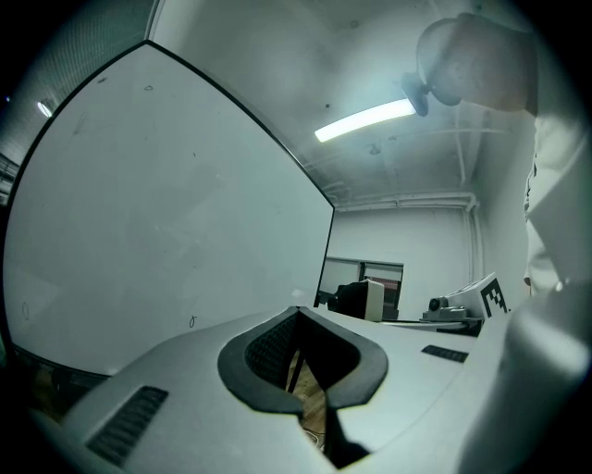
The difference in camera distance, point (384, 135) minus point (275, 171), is 0.94 m.
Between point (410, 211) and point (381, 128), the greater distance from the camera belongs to point (410, 211).
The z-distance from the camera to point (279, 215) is 0.52 m.
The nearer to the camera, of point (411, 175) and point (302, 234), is point (302, 234).
